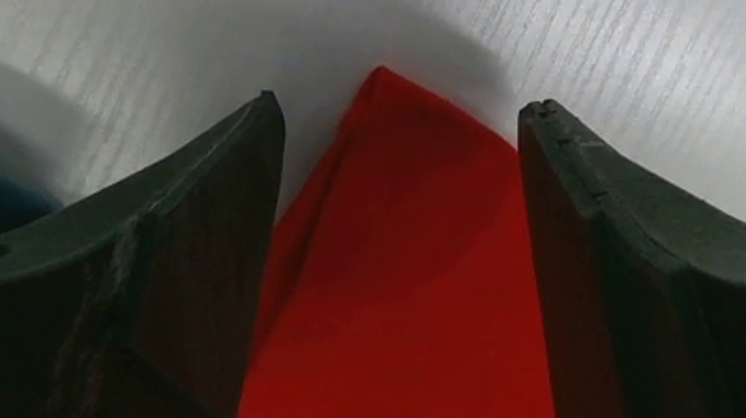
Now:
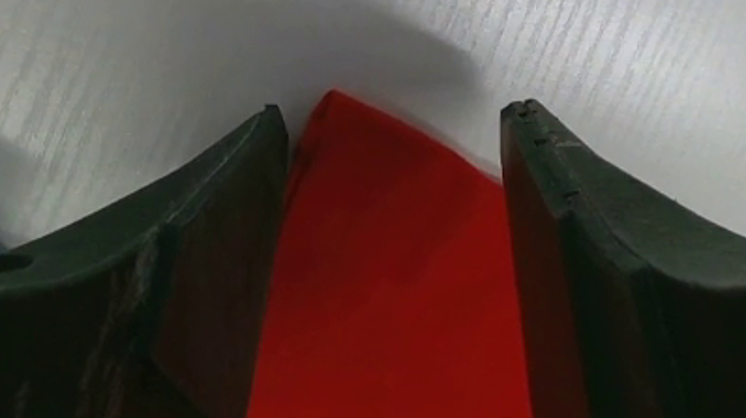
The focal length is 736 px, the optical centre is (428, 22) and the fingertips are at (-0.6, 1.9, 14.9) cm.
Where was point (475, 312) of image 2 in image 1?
[513, 302]
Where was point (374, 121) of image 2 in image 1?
[420, 103]
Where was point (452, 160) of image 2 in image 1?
[501, 147]
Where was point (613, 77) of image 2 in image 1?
[664, 69]
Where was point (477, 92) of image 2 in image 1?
[524, 79]
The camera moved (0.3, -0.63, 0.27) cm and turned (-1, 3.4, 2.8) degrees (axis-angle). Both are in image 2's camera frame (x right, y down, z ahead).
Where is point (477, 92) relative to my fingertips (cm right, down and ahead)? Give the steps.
In image 1: (524, 79)
Lens distortion: small
Without the rotation = (524, 79) rotated by (1, -3.4, -2.8) degrees = (482, 62)
Shift in y = 62 - 92 = -30 px
Pixels from centre = 62 - 22 = 40 px
Depth = (focal length * move down - pixels from centre * move ahead) / shift = (736 * (-0.63) - 40 * 0.27) / (-30) = (-463.68 - 10.8) / (-30) = -474.48 / (-30) = 15.8 cm
Right of the camera = (x - centre x) * depth / focal length = (477 - 428) * 15.8 / 736 = 1.1 cm
Down from the camera = (y - centre y) * depth / focal length = (92 - 22) * 15.8 / 736 = 1.5 cm
From the fingertips = (right, down, depth) - fingertips = (1.1, 1.5, 15.8) - (-0.6, 1.9, 14.9) = (1.7, -0.4, 0.9) cm
Between the fingers? maybe
